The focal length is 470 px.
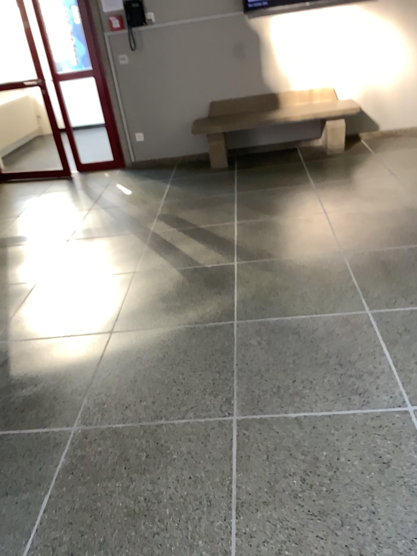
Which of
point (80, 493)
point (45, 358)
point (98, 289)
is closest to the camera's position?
point (80, 493)

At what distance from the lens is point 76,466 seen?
1812 millimetres

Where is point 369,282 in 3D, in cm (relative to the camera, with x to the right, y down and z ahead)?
(90, 3, 265)

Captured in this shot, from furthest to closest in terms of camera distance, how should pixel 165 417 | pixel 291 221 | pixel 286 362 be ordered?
pixel 291 221 > pixel 286 362 > pixel 165 417

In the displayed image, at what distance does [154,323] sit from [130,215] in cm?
180

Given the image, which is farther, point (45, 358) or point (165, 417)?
point (45, 358)

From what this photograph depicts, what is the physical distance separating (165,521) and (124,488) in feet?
0.71

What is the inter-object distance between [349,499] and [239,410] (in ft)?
1.84

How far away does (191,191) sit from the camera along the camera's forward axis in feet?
14.7

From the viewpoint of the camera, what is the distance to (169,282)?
9.76 feet

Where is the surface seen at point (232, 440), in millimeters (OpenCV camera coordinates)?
(89, 638, 1814)

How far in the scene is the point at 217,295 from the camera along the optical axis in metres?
2.76

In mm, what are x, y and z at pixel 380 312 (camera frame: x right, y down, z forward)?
(872, 186, 2389)

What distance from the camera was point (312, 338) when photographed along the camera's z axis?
2295 millimetres

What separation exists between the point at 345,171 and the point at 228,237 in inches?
62.6

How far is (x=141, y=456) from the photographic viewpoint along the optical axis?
5.94 feet

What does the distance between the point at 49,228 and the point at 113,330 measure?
74.4 inches

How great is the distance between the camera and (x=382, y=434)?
5.72 ft

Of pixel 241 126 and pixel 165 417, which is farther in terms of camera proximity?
pixel 241 126

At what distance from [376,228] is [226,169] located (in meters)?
2.11

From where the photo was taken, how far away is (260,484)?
1.63 meters

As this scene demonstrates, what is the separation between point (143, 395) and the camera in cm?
211

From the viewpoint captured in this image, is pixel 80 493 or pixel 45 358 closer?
pixel 80 493
